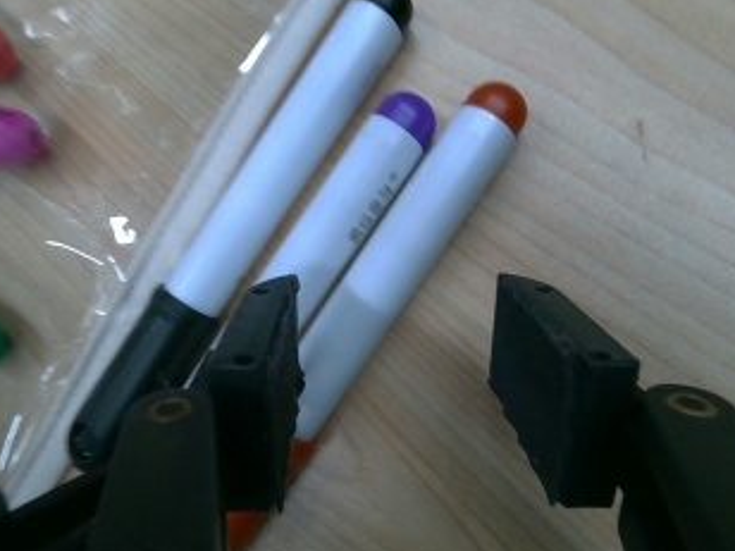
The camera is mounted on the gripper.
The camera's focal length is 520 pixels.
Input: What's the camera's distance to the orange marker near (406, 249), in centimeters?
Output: 11.2 cm
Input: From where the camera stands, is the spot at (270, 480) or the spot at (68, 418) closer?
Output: The spot at (270, 480)
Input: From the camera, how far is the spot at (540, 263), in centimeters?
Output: 12.0 cm
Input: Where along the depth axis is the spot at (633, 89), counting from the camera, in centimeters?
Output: 12.2 cm
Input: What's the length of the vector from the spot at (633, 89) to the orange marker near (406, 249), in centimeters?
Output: 6.6 cm
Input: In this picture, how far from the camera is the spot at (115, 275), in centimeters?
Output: 13.4 cm
